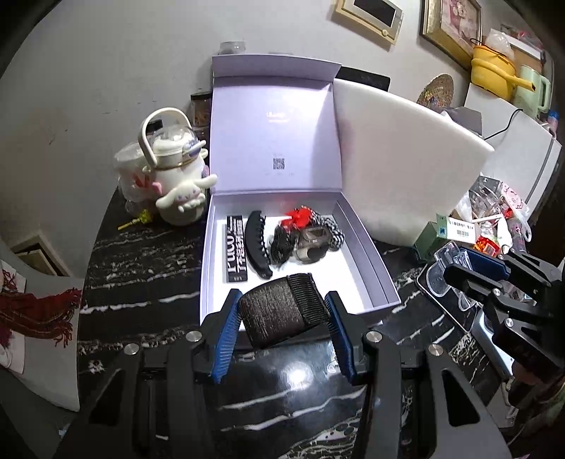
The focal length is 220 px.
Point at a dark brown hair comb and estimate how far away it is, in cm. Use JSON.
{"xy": [279, 311], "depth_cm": 8.8}
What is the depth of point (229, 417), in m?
0.165
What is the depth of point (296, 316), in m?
0.087
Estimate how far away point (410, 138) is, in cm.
24.6
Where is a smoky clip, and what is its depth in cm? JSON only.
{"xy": [311, 244], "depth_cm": 29.3}
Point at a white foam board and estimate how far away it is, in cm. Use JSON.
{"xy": [406, 166], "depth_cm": 27.8}
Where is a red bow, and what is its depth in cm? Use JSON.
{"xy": [302, 218], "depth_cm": 33.9}
